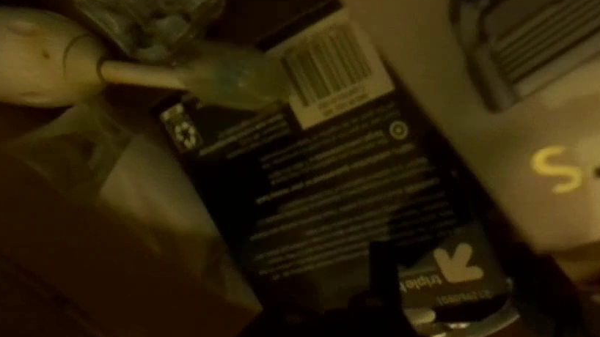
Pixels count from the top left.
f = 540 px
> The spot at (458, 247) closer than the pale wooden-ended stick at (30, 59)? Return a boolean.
true
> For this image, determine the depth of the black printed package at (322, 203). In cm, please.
17.0 centimetres or so.
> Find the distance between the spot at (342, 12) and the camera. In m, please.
Roughly 0.145 metres from the viewpoint.
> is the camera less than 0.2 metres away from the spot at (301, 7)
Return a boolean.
true
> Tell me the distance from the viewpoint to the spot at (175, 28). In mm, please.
It's roughly 164 millimetres from the lens.
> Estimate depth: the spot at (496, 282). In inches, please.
It's 6.0 inches away.
